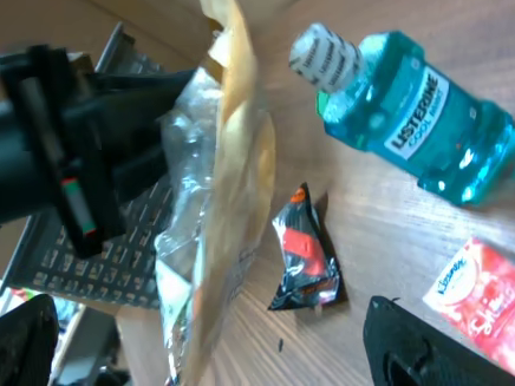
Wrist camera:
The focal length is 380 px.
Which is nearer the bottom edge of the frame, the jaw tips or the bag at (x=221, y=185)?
the jaw tips
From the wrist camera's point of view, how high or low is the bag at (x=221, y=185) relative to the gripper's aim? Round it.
up 1 cm
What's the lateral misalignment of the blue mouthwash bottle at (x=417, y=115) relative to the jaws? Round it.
right 13 cm
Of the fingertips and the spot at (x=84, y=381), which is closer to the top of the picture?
the fingertips
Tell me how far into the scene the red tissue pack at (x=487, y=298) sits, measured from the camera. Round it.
22 cm
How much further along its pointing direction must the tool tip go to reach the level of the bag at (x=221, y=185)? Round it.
5 cm
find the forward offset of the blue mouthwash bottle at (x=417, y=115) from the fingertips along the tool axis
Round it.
17 cm
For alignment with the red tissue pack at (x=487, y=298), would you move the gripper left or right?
right
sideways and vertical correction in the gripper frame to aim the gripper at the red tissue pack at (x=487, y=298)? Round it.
right 16 cm, then down 9 cm
